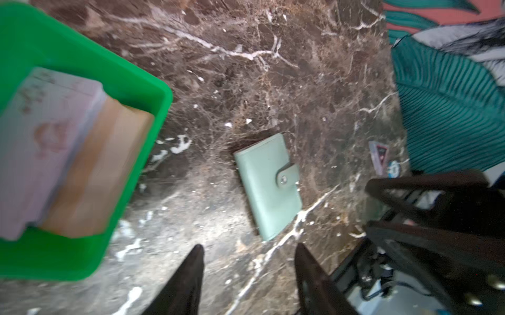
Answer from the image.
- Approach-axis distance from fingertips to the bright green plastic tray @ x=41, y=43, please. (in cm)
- approximately 7.4 cm
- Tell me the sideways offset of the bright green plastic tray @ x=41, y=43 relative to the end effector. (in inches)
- 5.3 in left
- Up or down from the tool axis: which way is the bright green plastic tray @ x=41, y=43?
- up
